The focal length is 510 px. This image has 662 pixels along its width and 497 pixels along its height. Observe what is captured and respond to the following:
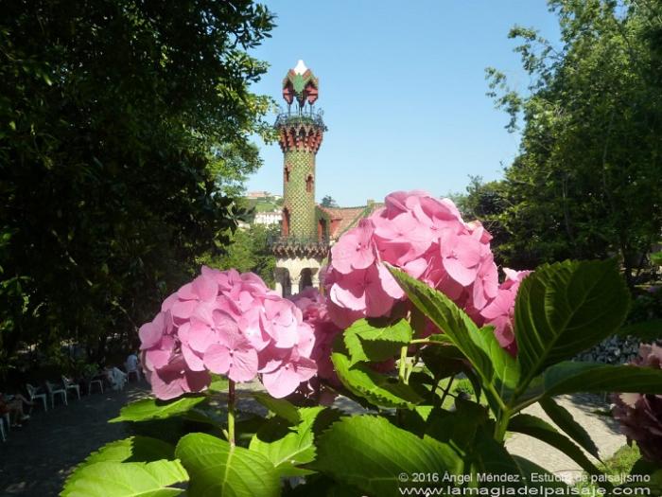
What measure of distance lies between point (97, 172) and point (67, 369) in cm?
277

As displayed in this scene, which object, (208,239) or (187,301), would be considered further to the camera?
(208,239)

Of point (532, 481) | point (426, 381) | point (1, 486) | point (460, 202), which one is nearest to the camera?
point (532, 481)

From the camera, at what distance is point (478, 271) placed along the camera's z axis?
3.55 ft

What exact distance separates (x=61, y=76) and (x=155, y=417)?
200 inches

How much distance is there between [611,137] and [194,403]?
19.2m

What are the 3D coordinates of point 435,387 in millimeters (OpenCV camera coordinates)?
(233, 311, 1148)

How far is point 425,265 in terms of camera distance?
1.06 meters

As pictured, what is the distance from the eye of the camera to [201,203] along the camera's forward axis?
4539mm

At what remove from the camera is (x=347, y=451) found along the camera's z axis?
30.4 inches

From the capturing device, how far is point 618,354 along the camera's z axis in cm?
1537

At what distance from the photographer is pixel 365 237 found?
3.58 ft

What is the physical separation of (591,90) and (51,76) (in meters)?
19.2

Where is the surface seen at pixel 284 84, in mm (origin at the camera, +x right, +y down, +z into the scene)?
(-3005, -10504, 33000)

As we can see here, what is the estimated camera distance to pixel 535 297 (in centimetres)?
76

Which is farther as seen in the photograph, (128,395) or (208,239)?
(128,395)

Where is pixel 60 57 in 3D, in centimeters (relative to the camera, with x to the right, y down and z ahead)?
(-231, -163, 439)

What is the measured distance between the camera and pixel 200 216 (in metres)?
4.58

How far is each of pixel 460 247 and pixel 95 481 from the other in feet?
2.71

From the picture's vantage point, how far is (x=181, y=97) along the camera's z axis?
534 centimetres

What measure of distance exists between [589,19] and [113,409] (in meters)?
24.3

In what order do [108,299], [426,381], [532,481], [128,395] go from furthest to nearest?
1. [128,395]
2. [108,299]
3. [426,381]
4. [532,481]

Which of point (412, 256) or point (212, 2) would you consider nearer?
point (412, 256)
